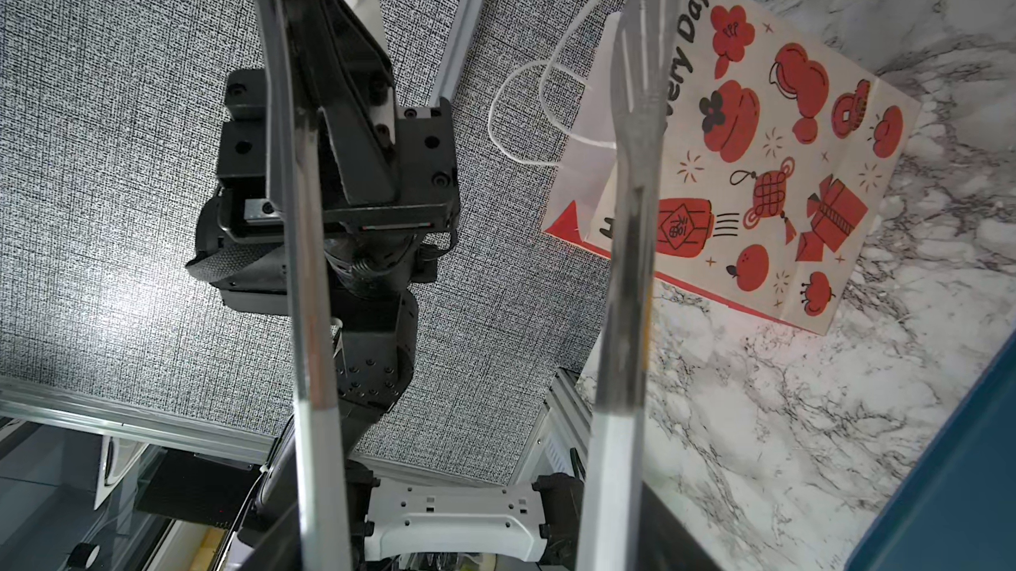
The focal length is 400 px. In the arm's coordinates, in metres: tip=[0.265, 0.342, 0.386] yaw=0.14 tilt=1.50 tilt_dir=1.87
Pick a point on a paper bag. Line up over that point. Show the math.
Paper bag: at (785, 125)
Going straight down, the gripper lands: right of the image
Gap right in the image ≈ 0.102 m (as if seen from straight overhead; perspective puts the point's pixel left of the landing spot)
Gap up in the image ≈ 0.287 m
Image right, in the arm's axes = (cos(yaw), sin(yaw)) = (cos(0.14), sin(0.14)) = (0.990, 0.140)
Image up, in the arm's axes = (-sin(yaw), cos(yaw)) = (-0.140, 0.990)
Move = gap right × image right + gap up × image up = 0.102 × (0.990, 0.140) + 0.287 × (-0.140, 0.990) = (0.061, 0.298) m
New position = tip + move = (0.265, 0.342) + (0.061, 0.298) = (0.326, 0.640) m
Length of the move = √(0.061² + 0.298²) = 0.304 m
Already lined up (within 0.02 m)? 0.304 ≥ 0.02, so no
